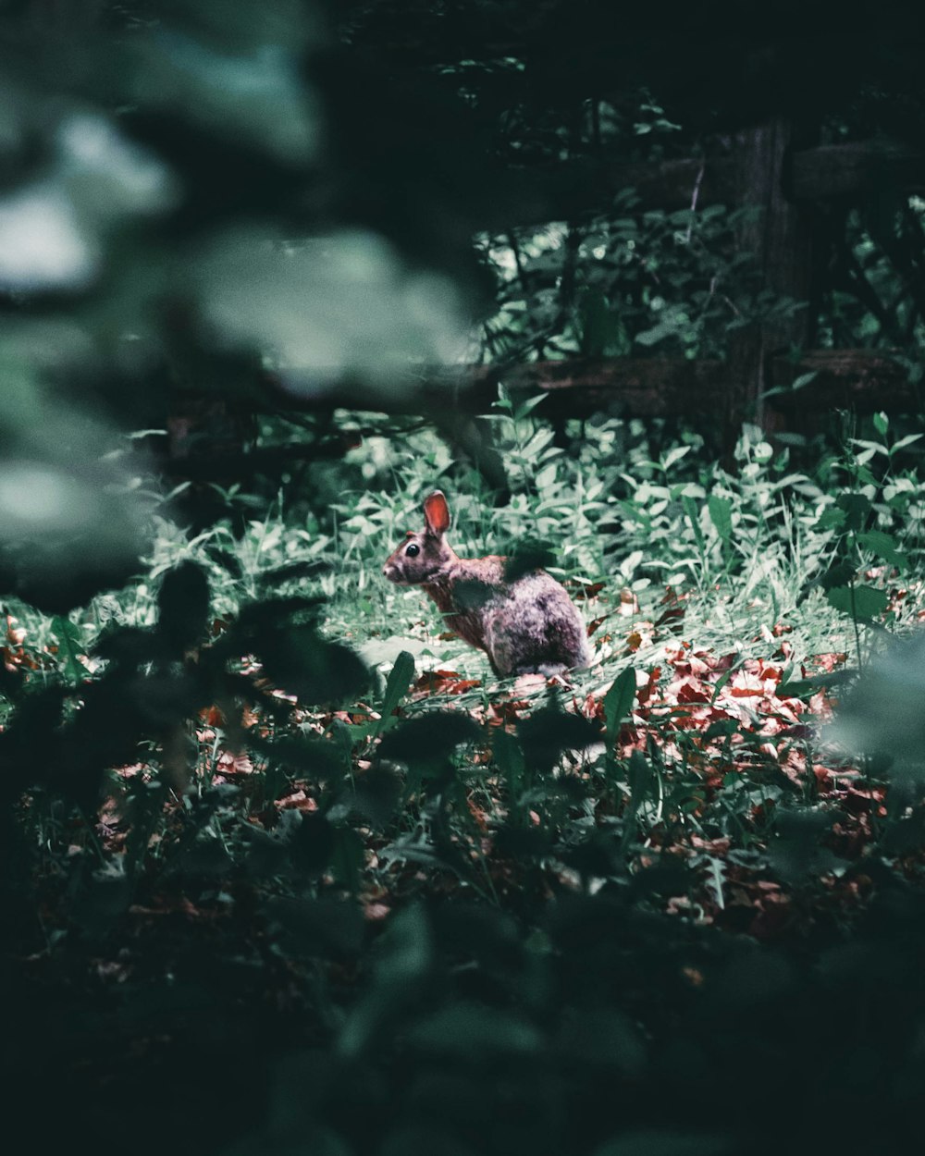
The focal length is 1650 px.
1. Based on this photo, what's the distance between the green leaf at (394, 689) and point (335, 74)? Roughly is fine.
3 feet.
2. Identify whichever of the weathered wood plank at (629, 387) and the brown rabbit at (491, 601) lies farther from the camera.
The weathered wood plank.
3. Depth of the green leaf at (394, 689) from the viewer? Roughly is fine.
7 feet.
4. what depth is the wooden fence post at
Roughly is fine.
10 feet.
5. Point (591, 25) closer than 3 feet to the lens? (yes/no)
No.
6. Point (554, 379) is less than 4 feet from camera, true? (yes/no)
No.
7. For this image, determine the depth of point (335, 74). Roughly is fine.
4 feet.
